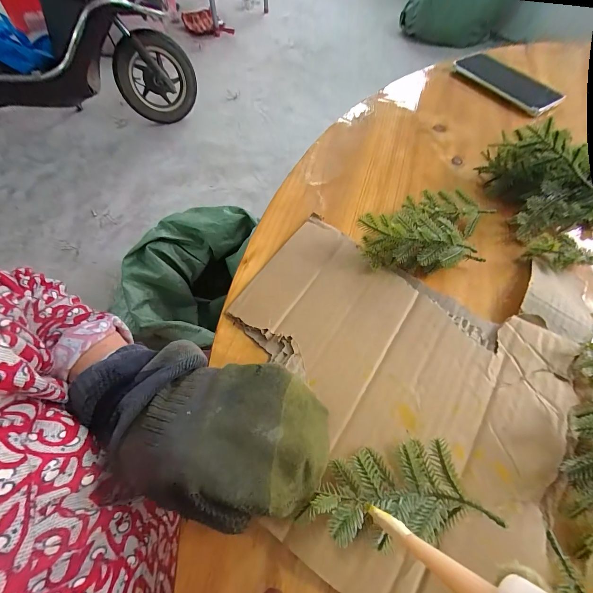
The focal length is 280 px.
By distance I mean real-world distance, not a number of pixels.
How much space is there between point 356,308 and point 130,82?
1746mm

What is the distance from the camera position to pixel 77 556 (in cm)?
16.4

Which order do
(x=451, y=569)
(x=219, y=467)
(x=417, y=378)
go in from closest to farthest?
1. (x=451, y=569)
2. (x=219, y=467)
3. (x=417, y=378)

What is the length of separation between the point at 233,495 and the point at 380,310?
6.99 inches

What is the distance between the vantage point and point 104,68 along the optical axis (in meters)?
1.424

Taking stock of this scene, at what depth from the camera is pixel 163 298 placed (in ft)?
2.787

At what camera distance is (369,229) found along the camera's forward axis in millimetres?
267

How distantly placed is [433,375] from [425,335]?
0.034 m

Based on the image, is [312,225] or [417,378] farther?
[312,225]

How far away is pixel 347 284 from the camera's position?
0.873ft

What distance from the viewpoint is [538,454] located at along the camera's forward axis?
0.645 ft

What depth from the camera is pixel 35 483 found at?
0.157 metres

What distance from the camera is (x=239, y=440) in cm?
17.0

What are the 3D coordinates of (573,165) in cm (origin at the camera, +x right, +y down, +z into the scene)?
(29.1, -13.8, 29.6)

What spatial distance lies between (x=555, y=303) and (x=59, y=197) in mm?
1752

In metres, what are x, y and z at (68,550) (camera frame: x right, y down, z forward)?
(-0.124, 0.138, 0.154)

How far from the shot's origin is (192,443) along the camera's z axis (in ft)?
0.529

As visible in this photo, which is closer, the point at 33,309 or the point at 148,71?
the point at 33,309

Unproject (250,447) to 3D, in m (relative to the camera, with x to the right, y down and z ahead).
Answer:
(-0.028, 0.090, 0.170)

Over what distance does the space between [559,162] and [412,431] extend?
32.4cm

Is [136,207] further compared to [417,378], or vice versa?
[136,207]

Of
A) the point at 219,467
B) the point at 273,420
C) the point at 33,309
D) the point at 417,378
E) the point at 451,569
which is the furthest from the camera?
the point at 33,309

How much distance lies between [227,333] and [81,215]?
1408 mm
